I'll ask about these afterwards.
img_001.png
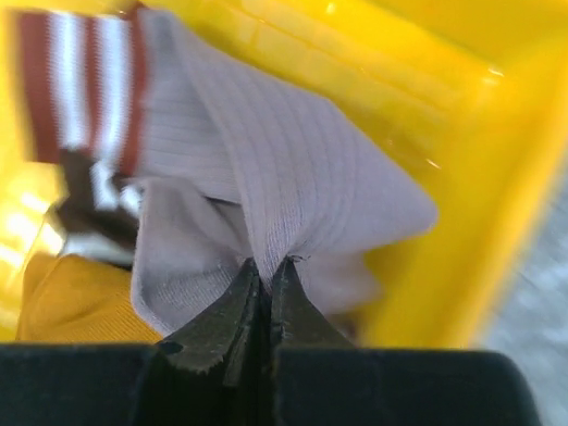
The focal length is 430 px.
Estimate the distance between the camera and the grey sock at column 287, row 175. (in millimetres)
about 145 millimetres
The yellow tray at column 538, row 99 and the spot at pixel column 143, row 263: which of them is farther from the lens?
the yellow tray at column 538, row 99
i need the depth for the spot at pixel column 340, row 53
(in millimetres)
about 206 millimetres
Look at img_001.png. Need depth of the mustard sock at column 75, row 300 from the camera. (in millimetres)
about 159 millimetres
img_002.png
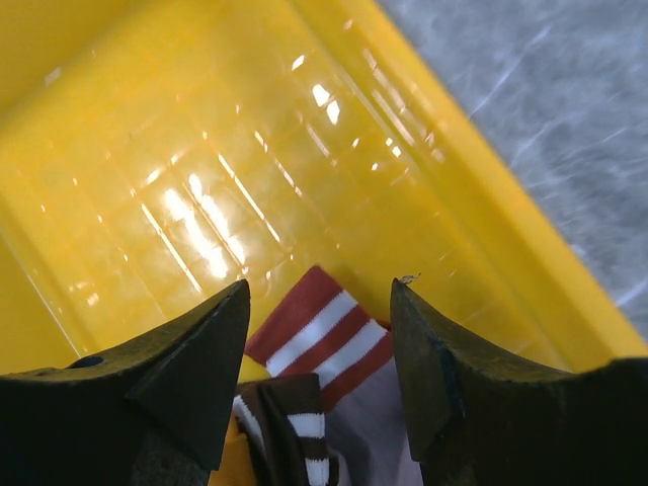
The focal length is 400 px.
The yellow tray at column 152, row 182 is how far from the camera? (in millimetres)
about 225 millimetres
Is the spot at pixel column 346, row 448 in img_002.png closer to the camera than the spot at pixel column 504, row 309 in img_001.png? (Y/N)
Y
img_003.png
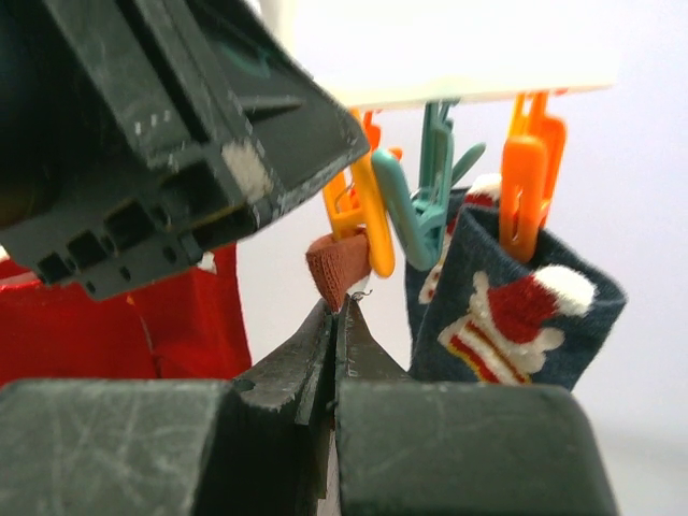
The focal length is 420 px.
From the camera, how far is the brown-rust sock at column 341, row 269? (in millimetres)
about 148 millimetres
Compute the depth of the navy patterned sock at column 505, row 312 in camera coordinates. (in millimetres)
about 123 millimetres
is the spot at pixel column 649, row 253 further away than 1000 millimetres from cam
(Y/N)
N
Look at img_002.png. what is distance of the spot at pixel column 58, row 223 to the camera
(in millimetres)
about 232 millimetres
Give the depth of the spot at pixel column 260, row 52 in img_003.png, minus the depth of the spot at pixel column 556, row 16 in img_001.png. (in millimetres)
-47 millimetres
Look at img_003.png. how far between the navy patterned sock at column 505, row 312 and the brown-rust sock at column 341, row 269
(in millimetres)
about 56 millimetres
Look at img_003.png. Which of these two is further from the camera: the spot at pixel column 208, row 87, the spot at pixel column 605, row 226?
the spot at pixel column 605, row 226
